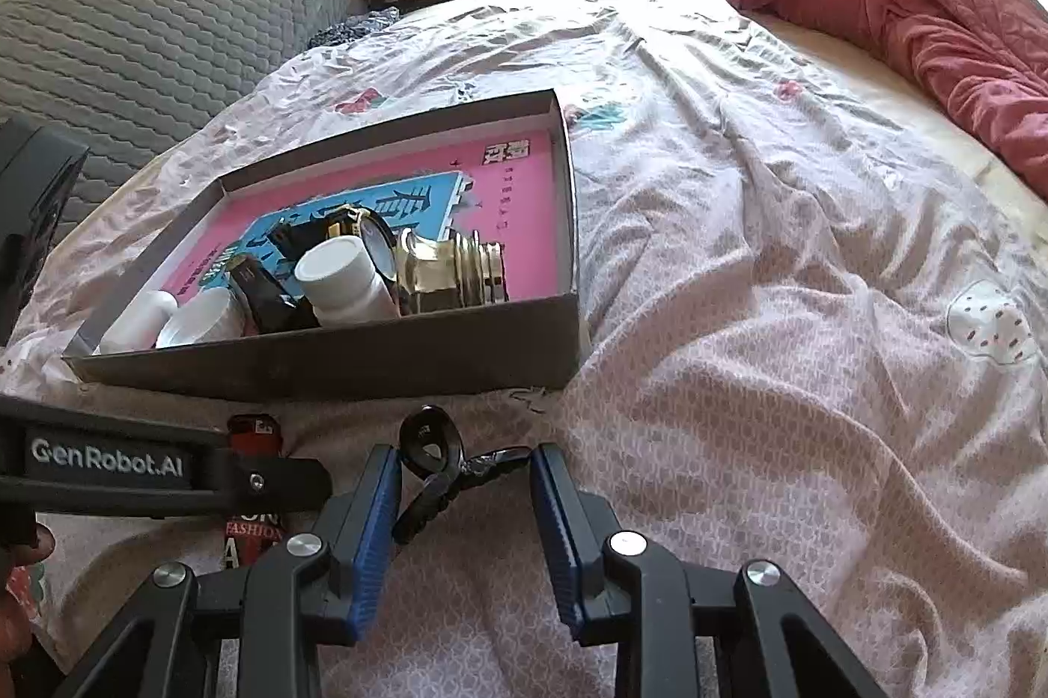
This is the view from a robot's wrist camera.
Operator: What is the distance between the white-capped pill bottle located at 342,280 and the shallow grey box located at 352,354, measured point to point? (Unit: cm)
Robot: 3 cm
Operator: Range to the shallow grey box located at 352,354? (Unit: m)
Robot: It's about 0.15 m away.
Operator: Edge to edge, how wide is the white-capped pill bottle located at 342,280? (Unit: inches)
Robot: About 1 in across.
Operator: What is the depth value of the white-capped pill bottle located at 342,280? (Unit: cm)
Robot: Approximately 14 cm.
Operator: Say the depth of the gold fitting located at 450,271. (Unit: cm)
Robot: Depth: 14 cm.
